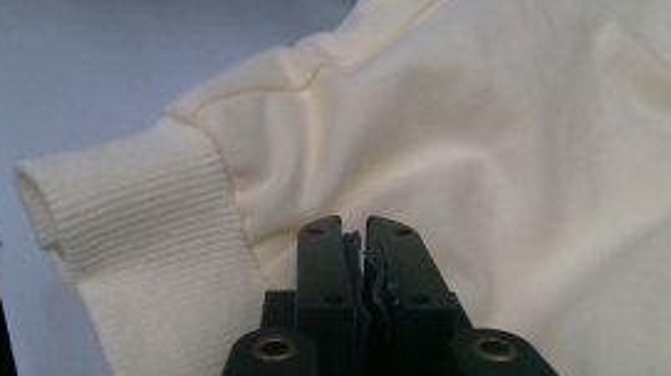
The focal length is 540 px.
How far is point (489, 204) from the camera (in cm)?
14.4
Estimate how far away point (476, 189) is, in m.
0.145
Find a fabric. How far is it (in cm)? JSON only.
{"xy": [558, 100], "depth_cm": 16.6}
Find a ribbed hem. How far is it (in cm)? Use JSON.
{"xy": [129, 199], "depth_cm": 10.7}
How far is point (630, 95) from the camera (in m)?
0.172
